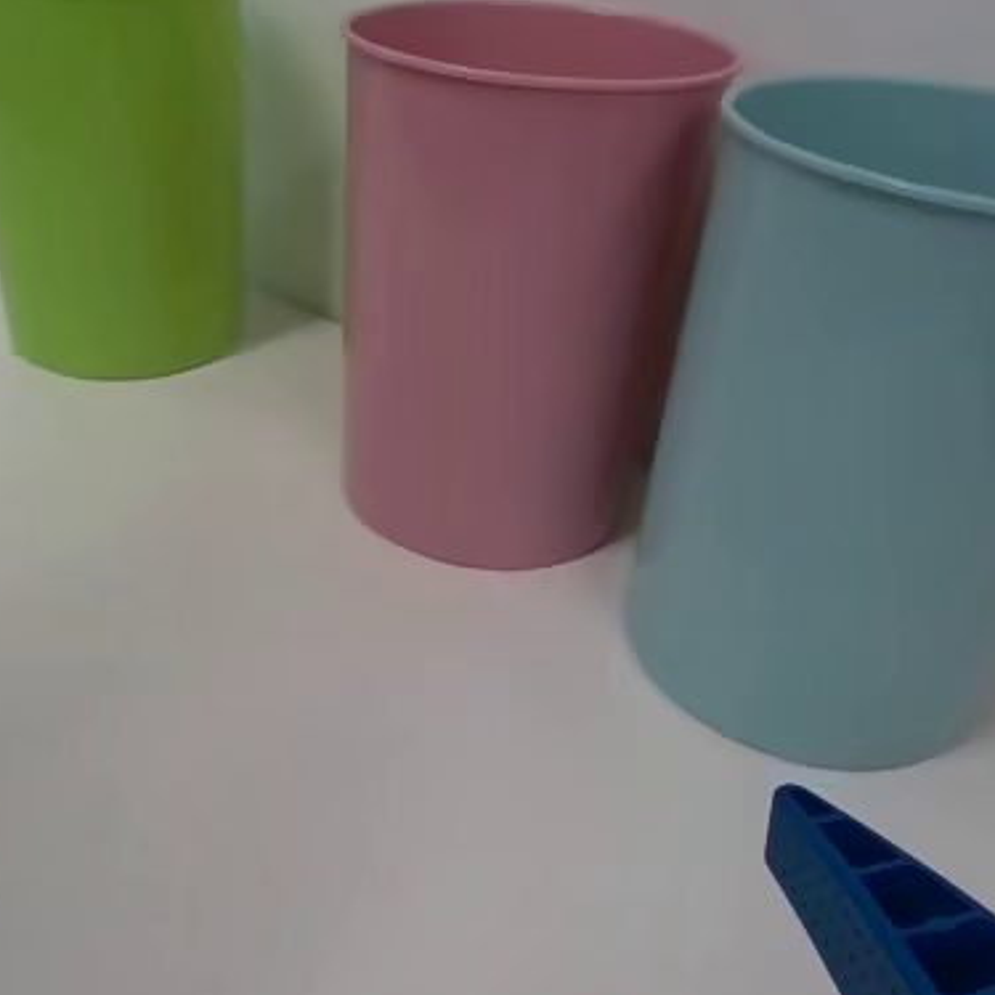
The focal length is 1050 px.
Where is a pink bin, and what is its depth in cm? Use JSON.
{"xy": [513, 274], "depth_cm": 40.6}
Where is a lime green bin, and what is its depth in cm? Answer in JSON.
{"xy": [102, 147], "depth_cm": 54.4}
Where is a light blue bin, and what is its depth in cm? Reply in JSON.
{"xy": [874, 423], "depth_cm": 31.2}
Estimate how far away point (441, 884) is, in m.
0.349
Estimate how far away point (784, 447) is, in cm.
33.4
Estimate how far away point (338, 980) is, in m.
0.320
